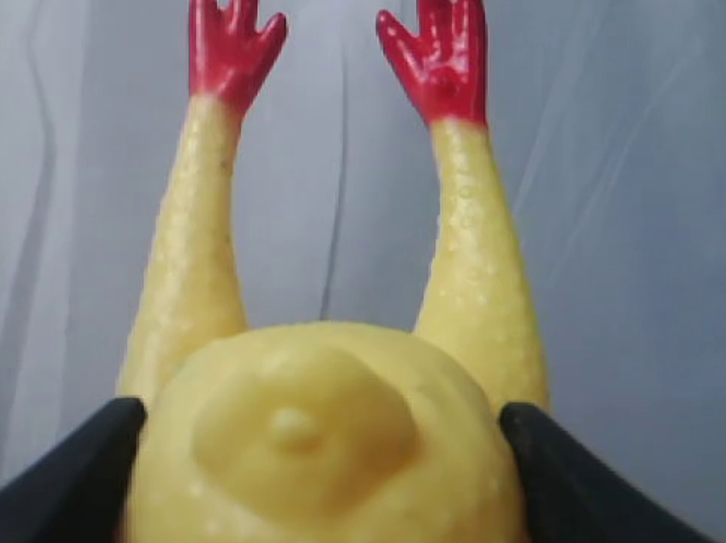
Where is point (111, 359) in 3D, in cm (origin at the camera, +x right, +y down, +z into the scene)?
(-13.9, 4.9, 40.1)

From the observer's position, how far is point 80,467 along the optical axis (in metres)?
0.090

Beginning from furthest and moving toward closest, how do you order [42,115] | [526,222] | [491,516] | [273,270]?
[526,222]
[273,270]
[42,115]
[491,516]

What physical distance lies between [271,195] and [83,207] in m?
0.110

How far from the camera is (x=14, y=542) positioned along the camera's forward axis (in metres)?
0.073

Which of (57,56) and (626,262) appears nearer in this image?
(57,56)

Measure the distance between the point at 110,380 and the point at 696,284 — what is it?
432 mm

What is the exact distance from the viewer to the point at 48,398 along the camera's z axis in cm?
38.9

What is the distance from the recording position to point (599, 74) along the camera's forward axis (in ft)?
1.787

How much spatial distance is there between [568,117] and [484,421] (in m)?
0.460

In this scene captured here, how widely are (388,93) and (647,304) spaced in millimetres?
252

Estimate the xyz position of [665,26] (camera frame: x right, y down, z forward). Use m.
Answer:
(0.225, -0.184, 0.567)

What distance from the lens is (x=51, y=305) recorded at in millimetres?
386

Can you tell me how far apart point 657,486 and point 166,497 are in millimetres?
542

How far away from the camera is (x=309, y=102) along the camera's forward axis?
45.3cm

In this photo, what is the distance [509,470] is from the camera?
0.352ft

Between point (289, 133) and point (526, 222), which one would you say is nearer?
point (289, 133)

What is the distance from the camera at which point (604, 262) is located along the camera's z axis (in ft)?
1.792

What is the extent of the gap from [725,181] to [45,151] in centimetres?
49.2

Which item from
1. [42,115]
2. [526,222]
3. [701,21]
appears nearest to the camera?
[42,115]

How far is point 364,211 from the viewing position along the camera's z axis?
468 millimetres

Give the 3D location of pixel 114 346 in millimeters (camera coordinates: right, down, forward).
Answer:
(-137, 41, 402)
